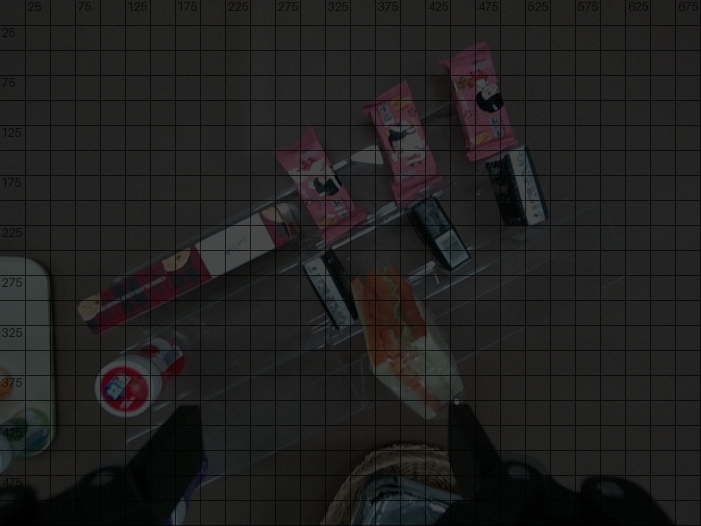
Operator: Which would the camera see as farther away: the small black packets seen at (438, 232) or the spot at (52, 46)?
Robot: The spot at (52, 46).
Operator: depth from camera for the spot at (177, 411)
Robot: 13.1 centimetres.
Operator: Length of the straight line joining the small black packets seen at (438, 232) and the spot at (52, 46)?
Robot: 53.1 centimetres.
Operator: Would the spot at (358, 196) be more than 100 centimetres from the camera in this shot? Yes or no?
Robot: No.
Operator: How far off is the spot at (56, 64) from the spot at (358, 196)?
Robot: 41.3 centimetres.
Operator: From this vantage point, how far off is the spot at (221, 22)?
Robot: 51.9 centimetres.
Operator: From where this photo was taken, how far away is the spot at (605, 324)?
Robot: 55.4 centimetres.
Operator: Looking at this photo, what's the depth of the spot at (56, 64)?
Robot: 52.4 centimetres.
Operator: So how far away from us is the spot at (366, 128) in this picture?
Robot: 53.0 centimetres.
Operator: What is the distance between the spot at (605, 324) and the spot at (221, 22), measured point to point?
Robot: 62.6 centimetres.
